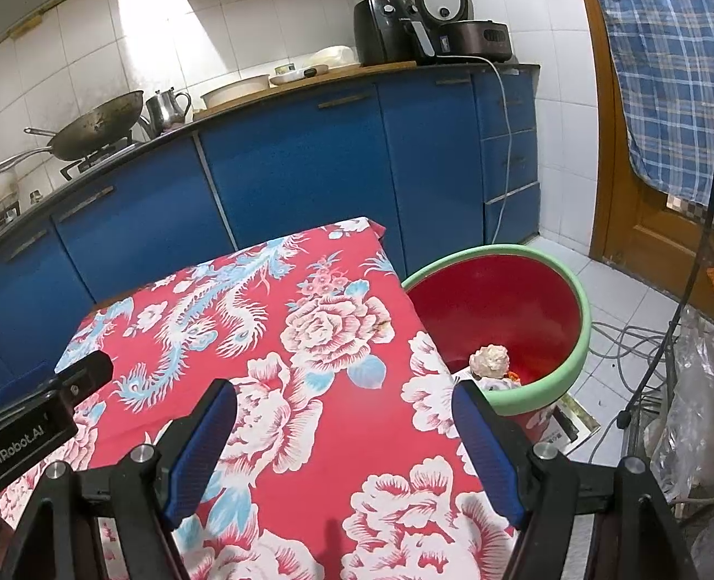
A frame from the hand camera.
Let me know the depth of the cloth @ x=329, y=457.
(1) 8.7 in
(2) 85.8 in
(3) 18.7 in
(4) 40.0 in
(1) 8.7 in
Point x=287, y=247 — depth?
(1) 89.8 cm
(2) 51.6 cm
(2) 51.6 cm
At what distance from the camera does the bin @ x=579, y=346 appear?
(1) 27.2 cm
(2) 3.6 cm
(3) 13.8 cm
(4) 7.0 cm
(1) 27.2 cm
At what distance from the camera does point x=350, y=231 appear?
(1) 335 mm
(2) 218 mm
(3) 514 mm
(3) 514 mm
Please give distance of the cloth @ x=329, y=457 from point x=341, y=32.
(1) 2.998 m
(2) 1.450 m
(2) 1.450 m
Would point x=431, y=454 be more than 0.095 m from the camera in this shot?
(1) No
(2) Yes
(2) Yes
